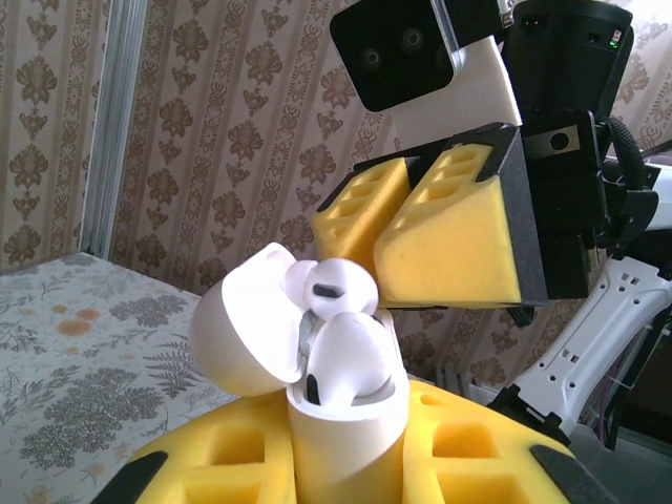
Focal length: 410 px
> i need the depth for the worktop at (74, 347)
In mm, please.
527
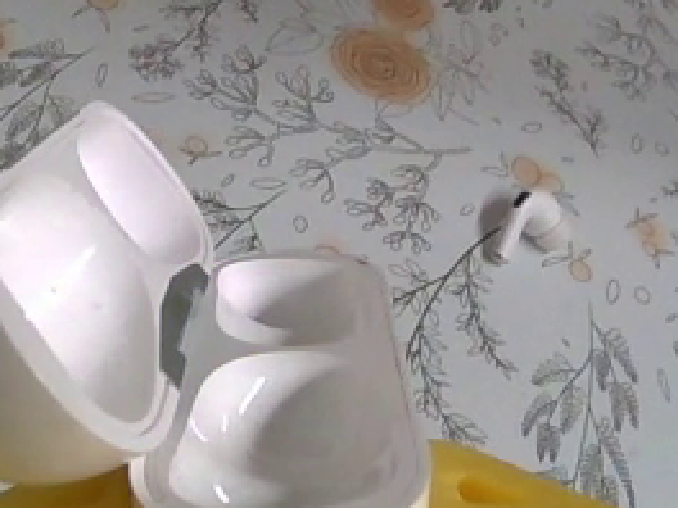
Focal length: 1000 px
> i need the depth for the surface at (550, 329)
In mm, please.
322
